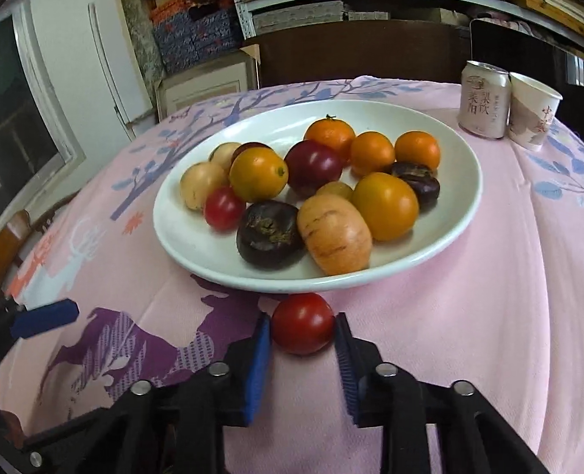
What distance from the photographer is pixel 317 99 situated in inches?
14.84

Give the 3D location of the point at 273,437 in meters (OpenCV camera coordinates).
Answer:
(-0.010, 0.092, 0.094)

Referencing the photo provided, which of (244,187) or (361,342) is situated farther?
(244,187)

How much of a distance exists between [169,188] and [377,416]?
0.218 m

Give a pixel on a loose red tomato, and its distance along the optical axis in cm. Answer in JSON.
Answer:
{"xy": [302, 326], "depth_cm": 11.0}

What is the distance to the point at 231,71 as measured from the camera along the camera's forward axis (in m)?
0.995

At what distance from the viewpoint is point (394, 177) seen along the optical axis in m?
0.135

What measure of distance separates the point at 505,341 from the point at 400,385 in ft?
0.275

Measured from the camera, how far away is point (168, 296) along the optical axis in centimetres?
16.5

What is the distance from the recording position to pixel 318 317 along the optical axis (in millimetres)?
111

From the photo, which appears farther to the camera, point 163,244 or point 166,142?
point 166,142

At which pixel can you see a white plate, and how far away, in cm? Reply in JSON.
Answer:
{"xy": [260, 127], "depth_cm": 28.1}

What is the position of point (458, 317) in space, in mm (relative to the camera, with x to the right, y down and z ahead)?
(88, 42, 114)

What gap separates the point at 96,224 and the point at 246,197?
0.828 ft

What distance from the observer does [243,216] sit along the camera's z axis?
0.522ft

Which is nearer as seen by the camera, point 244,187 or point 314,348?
point 314,348

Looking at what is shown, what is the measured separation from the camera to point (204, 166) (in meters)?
0.193

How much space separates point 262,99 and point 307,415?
1.578 feet

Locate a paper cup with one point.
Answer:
(533, 110)

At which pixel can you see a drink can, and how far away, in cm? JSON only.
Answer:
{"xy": [483, 99], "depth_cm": 20.6}

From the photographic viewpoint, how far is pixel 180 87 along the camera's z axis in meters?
1.113
